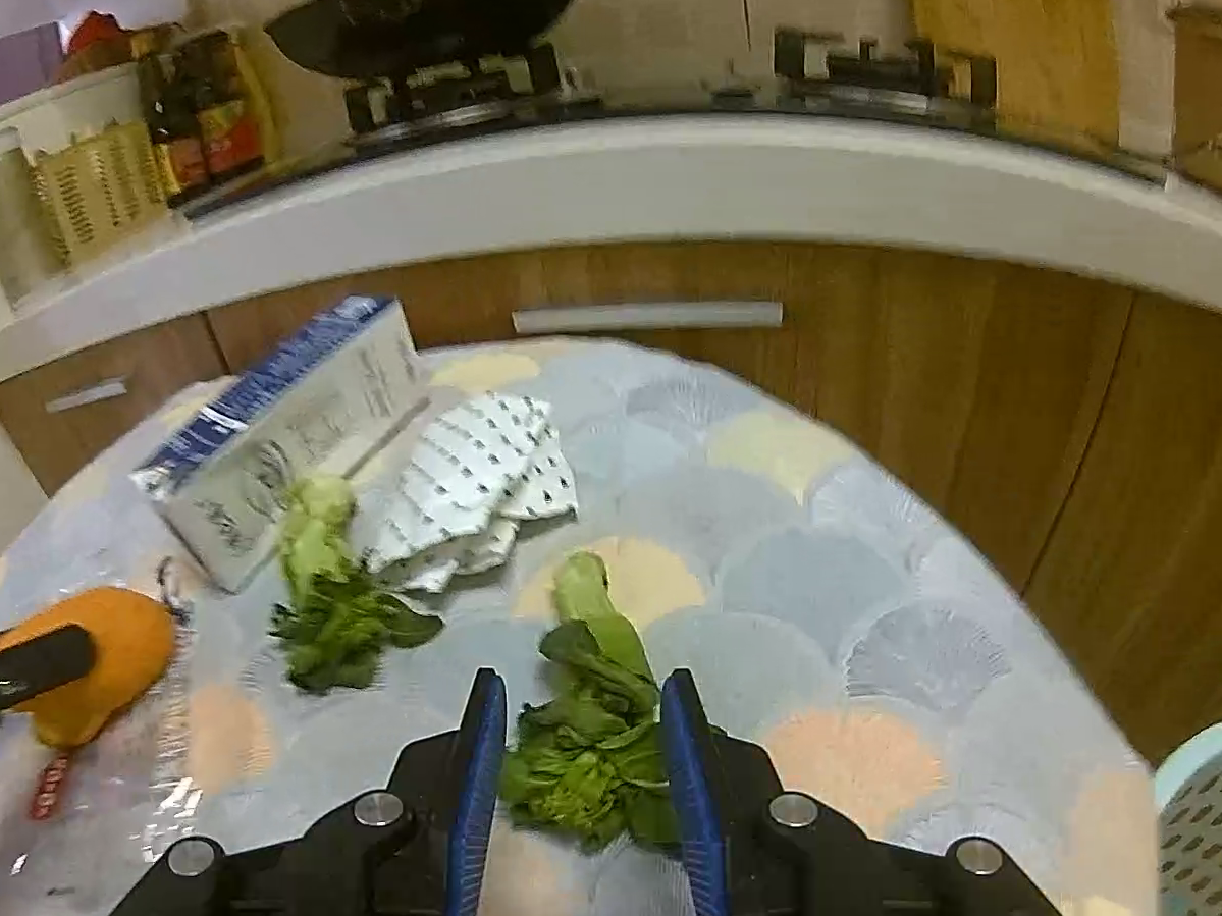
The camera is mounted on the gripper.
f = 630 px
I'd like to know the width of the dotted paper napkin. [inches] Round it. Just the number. 3
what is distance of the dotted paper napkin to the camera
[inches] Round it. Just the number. 8
